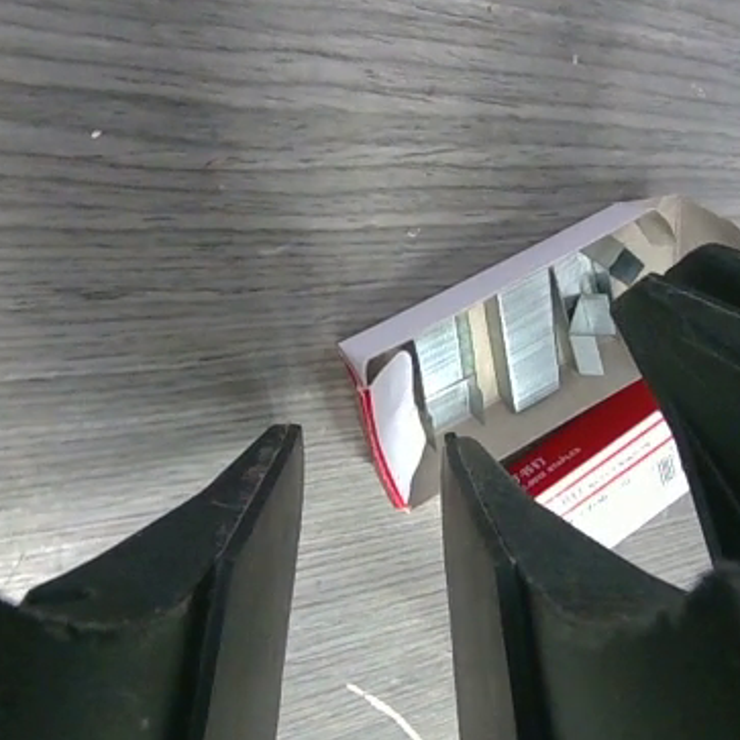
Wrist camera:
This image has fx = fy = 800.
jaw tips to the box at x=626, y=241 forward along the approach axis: 0.043 m
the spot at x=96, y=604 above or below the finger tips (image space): below
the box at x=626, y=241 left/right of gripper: right
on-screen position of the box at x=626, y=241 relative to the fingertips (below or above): above
